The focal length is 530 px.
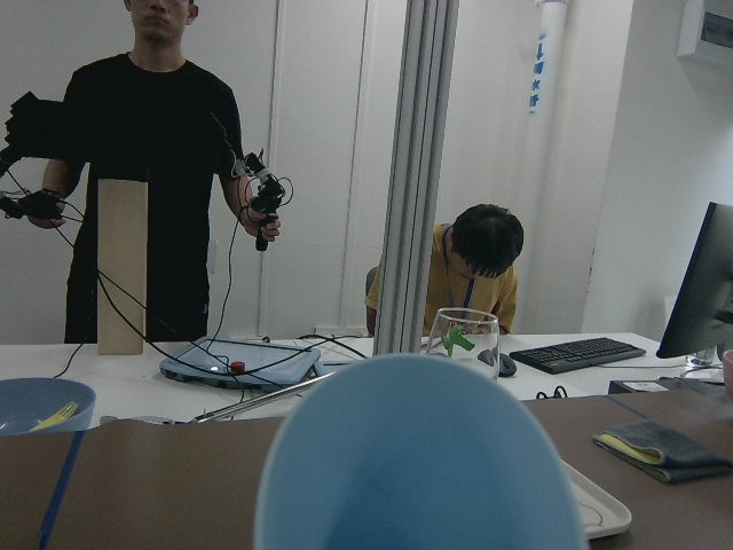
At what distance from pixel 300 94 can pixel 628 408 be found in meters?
2.171

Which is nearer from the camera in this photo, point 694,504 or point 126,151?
point 694,504

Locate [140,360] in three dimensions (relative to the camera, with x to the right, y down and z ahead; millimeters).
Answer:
(-393, 143, 924)

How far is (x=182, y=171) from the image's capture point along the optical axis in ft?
3.642

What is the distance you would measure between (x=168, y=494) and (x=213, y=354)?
0.545 m

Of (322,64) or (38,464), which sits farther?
(322,64)

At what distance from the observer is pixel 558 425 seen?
2.105 ft

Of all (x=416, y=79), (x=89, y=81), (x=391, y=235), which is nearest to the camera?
(x=416, y=79)

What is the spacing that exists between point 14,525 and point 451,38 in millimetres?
657

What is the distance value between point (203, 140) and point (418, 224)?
62.6 cm

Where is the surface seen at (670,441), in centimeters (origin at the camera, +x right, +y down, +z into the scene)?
(35.6, 19.2, 62.4)

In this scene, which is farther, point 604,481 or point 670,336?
point 670,336

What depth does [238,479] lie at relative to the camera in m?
0.468

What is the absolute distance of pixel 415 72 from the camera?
2.182 feet

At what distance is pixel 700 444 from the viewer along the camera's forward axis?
624 millimetres

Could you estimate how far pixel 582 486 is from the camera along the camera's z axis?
51.9cm

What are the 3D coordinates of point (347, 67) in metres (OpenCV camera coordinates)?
(-0.093, -1.004, 2.533)

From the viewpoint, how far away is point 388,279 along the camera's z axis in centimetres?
73.0

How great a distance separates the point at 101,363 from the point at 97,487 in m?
0.528

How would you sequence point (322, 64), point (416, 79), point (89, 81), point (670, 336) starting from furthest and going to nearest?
point (322, 64) → point (89, 81) → point (670, 336) → point (416, 79)

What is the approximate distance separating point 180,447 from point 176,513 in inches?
3.82

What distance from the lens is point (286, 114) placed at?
2510 millimetres

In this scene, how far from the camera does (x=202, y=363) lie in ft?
3.080
